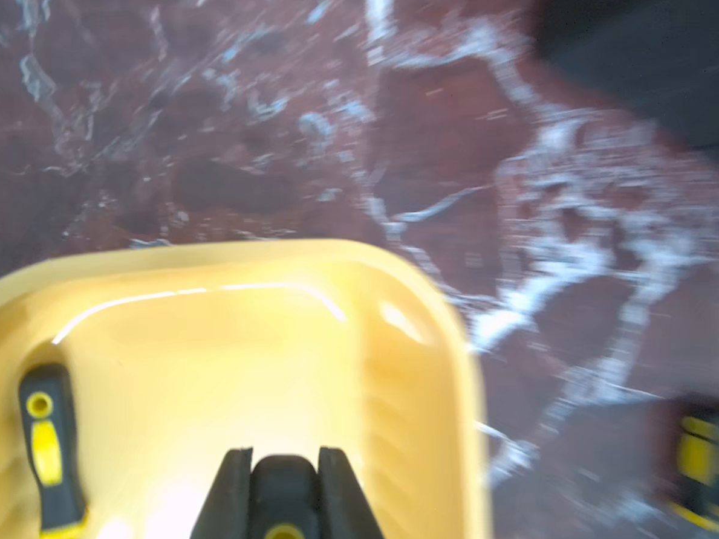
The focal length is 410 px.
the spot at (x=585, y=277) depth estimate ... 25.6 cm
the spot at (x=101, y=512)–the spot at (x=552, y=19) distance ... 29.9 cm
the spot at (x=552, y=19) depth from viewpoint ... 22.3 cm
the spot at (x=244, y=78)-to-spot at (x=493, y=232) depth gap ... 5.9 cm
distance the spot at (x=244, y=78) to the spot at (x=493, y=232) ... 14.6 cm
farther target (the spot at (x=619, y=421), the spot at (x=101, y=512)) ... the spot at (x=619, y=421)
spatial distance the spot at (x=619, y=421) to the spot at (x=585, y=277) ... 8.1 cm
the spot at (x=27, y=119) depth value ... 13.5 cm
